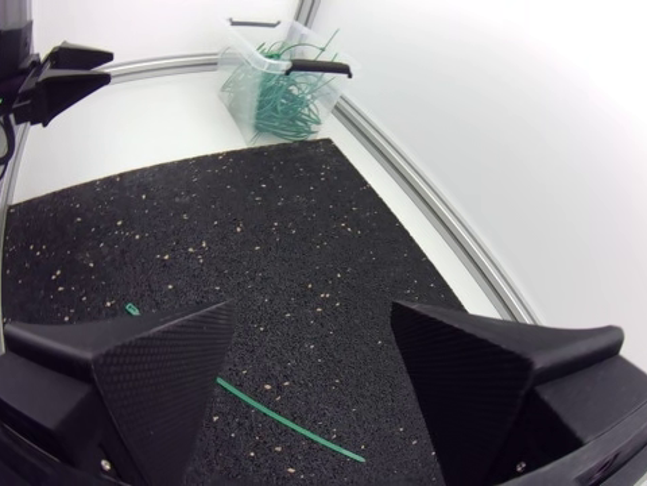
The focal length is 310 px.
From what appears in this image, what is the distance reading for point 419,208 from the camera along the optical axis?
54.9 cm

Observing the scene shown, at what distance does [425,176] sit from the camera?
1.828 ft

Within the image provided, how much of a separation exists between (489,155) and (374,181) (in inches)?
8.60

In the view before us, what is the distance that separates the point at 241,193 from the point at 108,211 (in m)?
0.193

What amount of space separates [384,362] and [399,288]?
11.1 cm

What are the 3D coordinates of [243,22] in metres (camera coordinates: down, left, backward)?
(-0.456, 0.165, -0.500)

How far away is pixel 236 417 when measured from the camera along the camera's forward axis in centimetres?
25.3

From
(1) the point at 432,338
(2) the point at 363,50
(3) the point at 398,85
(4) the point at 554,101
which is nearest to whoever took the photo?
(1) the point at 432,338

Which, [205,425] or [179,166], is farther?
[179,166]

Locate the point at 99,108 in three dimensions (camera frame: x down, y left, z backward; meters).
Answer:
(-0.267, 0.456, -0.454)

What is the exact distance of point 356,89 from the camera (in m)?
0.642

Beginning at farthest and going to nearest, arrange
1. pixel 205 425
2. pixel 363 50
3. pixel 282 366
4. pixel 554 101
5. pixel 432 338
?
pixel 363 50, pixel 554 101, pixel 282 366, pixel 205 425, pixel 432 338

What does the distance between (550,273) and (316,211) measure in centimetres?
40.0

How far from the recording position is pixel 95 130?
419 mm

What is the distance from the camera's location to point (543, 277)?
41.5 centimetres

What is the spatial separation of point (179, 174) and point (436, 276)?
41.1 centimetres

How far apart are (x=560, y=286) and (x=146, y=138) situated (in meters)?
0.743

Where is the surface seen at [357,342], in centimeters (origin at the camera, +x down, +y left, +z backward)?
(11.5, -4.0, -34.3)

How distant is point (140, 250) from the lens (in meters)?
0.321

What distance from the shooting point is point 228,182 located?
0.426 m

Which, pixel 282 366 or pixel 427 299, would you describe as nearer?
pixel 282 366

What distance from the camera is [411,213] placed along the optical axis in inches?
20.96

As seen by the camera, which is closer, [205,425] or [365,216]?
[205,425]
